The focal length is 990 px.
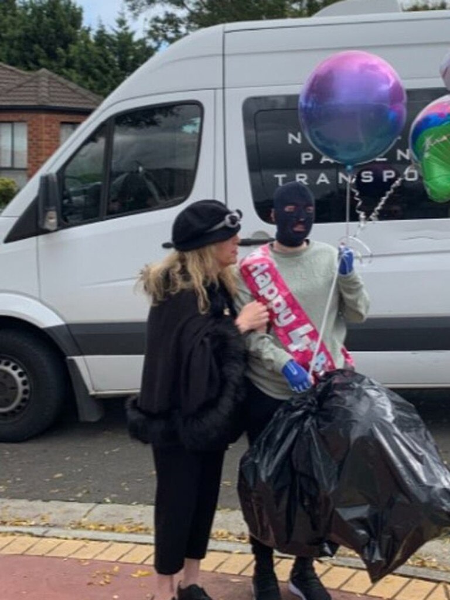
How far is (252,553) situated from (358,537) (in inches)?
52.9

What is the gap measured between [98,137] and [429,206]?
2.27 metres

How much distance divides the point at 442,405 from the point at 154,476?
2.57 metres

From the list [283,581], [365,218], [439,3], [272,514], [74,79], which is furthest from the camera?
[74,79]

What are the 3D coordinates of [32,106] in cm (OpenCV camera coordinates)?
(-509, -511, 2619)

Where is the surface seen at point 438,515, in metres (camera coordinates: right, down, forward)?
(0.71, 0.71, 3.28)

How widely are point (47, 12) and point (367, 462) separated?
111ft

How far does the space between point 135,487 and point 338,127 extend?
2.86 metres

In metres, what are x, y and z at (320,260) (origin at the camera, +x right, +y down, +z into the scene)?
(0.37, -0.16, 3.89)

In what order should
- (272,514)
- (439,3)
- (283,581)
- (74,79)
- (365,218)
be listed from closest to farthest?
(272,514) → (283,581) → (365,218) → (439,3) → (74,79)

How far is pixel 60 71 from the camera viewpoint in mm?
33688

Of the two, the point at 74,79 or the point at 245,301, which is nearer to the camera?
the point at 245,301

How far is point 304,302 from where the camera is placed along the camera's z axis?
12.6 ft

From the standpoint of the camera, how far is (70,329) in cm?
673

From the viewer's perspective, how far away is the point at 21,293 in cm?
680

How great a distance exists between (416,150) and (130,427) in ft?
6.00

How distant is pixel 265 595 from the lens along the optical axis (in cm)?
405

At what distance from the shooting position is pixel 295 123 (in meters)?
6.50

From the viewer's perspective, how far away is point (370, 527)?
10.9 feet

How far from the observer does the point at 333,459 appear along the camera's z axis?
3400 mm

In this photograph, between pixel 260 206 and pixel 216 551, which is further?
pixel 260 206

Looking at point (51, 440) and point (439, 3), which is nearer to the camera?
point (51, 440)

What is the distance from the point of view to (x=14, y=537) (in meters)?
4.99
